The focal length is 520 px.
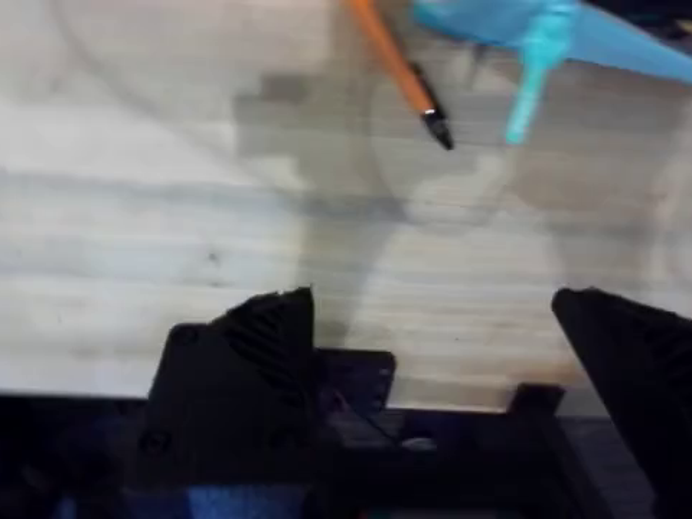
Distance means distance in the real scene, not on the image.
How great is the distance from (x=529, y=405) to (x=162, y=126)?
16.21 inches

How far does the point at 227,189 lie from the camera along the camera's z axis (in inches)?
15.13

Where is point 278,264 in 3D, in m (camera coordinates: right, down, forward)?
(-0.054, 0.004, 0.421)

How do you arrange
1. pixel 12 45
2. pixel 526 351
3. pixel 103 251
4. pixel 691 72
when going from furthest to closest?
pixel 526 351, pixel 103 251, pixel 12 45, pixel 691 72

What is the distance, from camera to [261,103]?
356 millimetres

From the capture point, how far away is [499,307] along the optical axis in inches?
18.28

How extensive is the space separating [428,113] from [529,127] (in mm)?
78

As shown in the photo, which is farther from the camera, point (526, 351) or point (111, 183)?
point (526, 351)

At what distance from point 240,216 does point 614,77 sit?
0.282 meters

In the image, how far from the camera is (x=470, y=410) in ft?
1.732

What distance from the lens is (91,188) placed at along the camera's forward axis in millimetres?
373

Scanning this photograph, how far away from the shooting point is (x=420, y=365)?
490mm

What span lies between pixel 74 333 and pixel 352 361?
24.1cm

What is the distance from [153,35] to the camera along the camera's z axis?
0.328 metres

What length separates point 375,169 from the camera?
0.389 metres

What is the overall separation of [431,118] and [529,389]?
0.290 metres

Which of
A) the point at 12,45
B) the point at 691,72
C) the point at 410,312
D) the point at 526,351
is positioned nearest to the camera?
the point at 691,72

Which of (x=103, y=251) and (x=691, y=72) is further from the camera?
(x=103, y=251)

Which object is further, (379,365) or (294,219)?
(379,365)

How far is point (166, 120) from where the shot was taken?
35.5 centimetres

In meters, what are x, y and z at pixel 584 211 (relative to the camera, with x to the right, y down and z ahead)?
(0.187, -0.038, 0.424)

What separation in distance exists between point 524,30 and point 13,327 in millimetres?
441

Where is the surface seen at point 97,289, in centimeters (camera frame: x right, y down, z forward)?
(-20.2, 2.4, 41.5)
